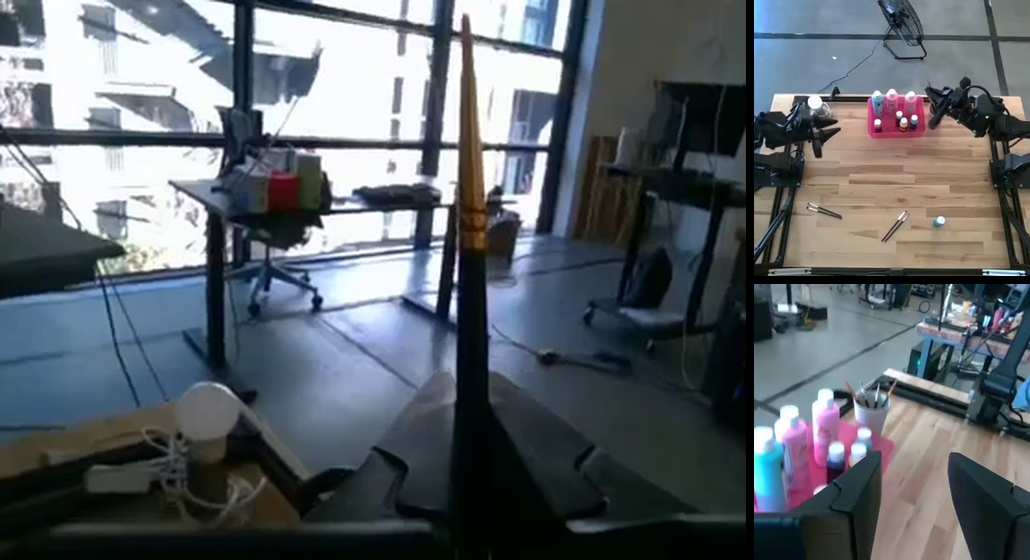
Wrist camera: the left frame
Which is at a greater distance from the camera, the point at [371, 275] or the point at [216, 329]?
the point at [371, 275]
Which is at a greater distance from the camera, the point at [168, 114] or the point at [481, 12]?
the point at [481, 12]
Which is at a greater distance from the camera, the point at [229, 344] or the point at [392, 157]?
the point at [392, 157]
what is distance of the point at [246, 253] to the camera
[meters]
3.78m
